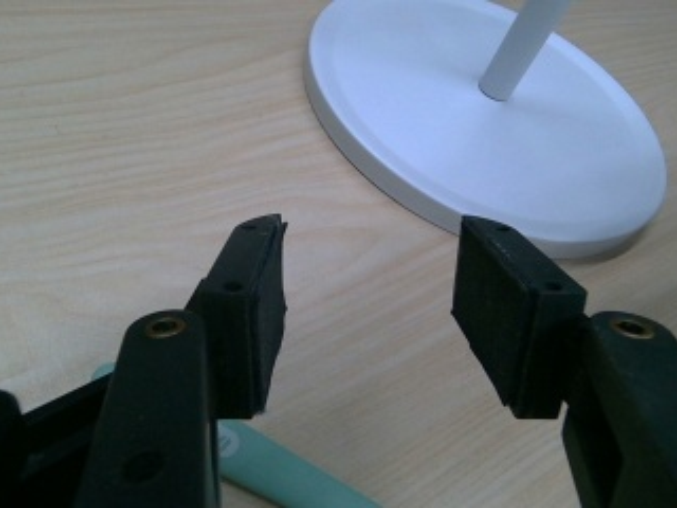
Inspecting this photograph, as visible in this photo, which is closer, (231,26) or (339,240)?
(339,240)

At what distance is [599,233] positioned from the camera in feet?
0.68

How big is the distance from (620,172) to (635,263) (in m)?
0.05

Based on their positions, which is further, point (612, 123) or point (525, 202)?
point (612, 123)

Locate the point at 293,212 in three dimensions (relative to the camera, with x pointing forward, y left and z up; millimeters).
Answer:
(186, 18, 17)

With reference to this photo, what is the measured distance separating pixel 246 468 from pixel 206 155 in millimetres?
124

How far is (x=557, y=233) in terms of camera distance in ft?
0.66

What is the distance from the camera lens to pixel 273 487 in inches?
4.94

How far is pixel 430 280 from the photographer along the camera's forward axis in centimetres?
18.3

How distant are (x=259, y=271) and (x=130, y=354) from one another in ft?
0.09

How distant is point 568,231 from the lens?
0.668 ft

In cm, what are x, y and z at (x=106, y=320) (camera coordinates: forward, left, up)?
(14.4, 7.3, -2.1)

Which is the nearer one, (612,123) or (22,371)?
(22,371)

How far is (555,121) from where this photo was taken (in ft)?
0.83

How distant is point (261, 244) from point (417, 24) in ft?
0.77

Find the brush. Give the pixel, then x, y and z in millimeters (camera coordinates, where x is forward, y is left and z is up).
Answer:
(282, 473), at (127, 16, -61)

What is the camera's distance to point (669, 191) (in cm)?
26.3

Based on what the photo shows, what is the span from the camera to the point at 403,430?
14.7 cm
